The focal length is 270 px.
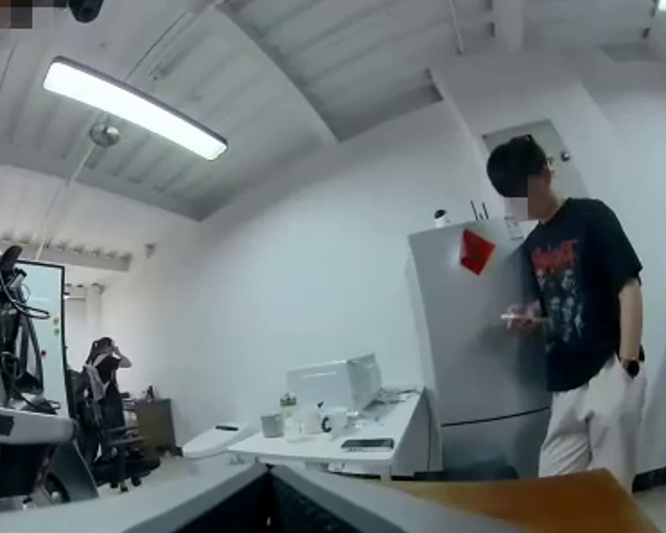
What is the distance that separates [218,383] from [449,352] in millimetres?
2205

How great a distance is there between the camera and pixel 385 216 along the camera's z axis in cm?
200.4

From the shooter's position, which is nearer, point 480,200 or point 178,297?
point 480,200

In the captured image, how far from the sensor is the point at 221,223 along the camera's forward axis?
276.6 centimetres

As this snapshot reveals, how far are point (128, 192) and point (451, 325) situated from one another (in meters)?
2.806

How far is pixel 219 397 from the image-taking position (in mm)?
2293

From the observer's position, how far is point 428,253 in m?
1.229

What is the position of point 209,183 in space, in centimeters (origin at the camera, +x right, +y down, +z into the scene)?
(-124.5, -91.3, 266.6)

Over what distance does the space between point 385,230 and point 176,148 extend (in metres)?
1.860

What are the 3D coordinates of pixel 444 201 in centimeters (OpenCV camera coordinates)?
(74.1, -44.1, 184.7)

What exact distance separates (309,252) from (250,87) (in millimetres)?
1322

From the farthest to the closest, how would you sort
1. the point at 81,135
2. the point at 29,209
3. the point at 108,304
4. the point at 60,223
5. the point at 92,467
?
the point at 108,304
the point at 60,223
the point at 29,209
the point at 81,135
the point at 92,467

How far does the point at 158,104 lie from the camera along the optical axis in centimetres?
130.6

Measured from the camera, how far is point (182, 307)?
2795mm

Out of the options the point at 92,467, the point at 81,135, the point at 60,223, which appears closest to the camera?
the point at 92,467

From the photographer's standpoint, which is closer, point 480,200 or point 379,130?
point 480,200

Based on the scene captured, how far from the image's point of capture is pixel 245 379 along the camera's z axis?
2207mm

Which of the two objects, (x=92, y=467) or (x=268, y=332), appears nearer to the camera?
(x=92, y=467)

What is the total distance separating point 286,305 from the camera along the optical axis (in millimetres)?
2191

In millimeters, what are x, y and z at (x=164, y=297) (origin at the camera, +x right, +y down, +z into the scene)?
(-2134, 314, 3011)

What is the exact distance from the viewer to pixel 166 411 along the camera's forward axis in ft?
8.328

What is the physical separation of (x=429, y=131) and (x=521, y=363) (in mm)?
1675

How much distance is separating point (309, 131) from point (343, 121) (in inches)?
12.00
